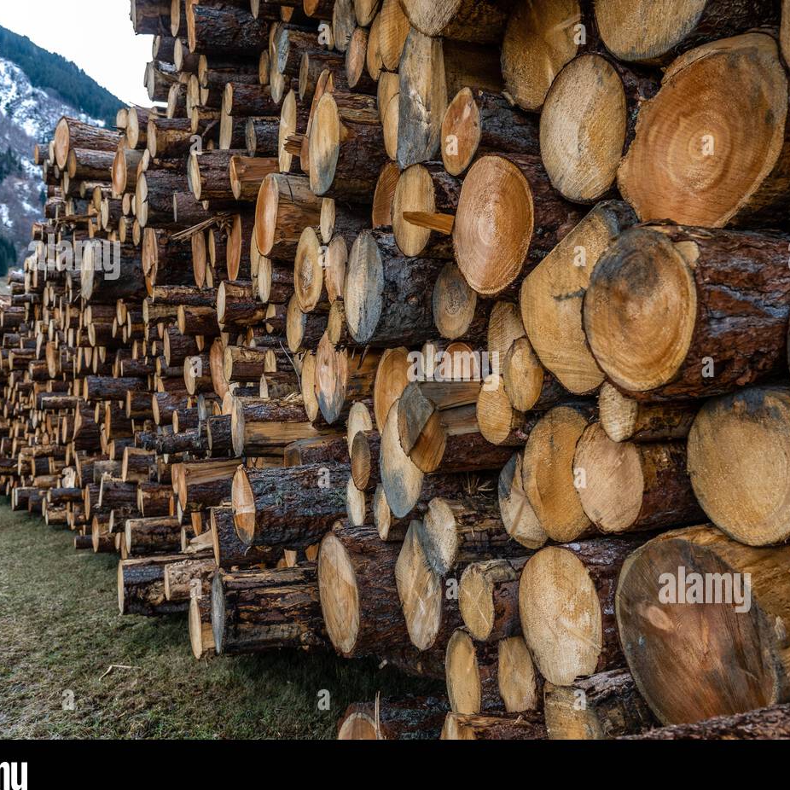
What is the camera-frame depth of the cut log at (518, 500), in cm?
218.8
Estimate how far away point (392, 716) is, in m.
2.555
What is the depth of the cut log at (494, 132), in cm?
211.9
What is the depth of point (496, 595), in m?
2.090
